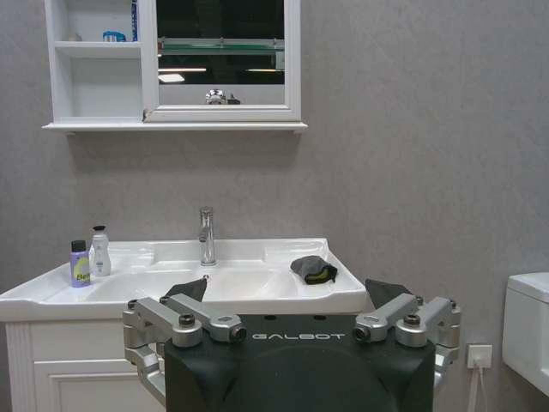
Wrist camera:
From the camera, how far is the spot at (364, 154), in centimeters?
102.6 centimeters
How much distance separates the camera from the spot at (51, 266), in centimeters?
103.7 centimeters
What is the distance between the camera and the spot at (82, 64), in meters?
0.974 meters
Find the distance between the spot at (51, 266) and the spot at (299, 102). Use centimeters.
90.7 centimeters
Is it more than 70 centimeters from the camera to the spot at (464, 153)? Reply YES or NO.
YES
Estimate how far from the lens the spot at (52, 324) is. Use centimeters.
64.9 centimeters
